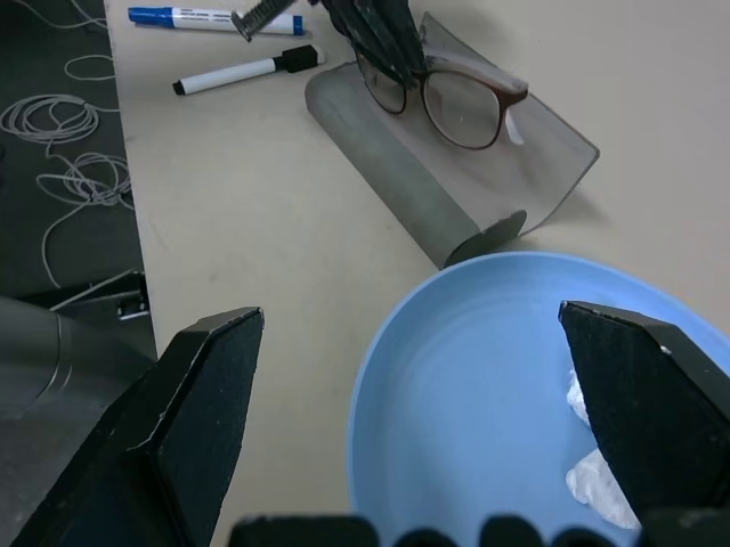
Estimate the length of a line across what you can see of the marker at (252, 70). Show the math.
Real size ≈ 10.6 cm
Opposite edges: (174, 90), (323, 53)
Size in the image = √((323 - 174)² + (90 - 53)²) = 154 px
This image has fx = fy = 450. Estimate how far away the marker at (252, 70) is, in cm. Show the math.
Distance = focal length · real size / size in the image = 450 · 10.6 / 154 = 31.0 cm
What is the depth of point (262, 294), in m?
0.216
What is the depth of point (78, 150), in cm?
116.8
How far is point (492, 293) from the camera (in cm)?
21.2
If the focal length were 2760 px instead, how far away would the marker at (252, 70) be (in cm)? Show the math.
Distance = focal length · real size / size in the image = 2760 · 10.6 / 154 = 190.0 cm
